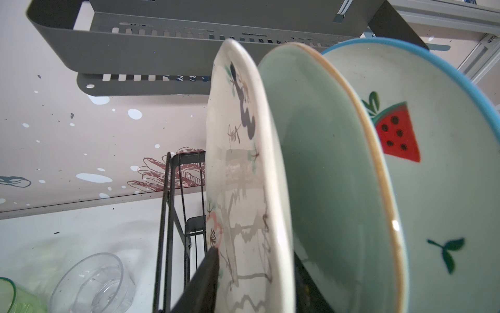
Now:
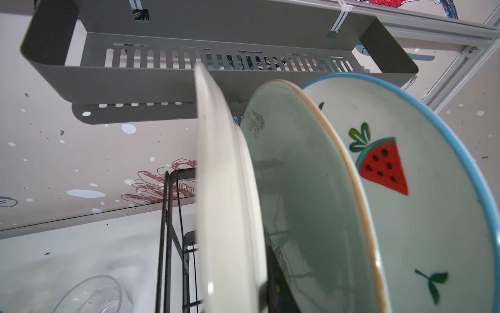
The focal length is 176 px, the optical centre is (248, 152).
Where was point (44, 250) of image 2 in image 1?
[54, 229]
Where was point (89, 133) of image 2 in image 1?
[97, 116]
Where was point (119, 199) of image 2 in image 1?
[125, 185]
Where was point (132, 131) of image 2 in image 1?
[138, 116]
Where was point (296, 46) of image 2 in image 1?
[301, 30]
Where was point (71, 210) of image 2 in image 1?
[80, 193]
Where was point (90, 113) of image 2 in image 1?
[93, 86]
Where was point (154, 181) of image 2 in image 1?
[159, 169]
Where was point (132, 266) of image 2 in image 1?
[135, 249]
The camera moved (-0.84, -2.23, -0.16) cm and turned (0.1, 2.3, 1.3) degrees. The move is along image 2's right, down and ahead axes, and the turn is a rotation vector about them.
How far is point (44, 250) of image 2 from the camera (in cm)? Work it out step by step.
Same point in image 1: (54, 229)
Lens distortion: small, but non-square pixels can throw off triangulation
Depth ≈ 35.7 cm
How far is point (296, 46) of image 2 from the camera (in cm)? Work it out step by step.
Same point in image 1: (301, 30)
Lens distortion: small, but non-square pixels can throw off triangulation
Depth ≈ 28.7 cm
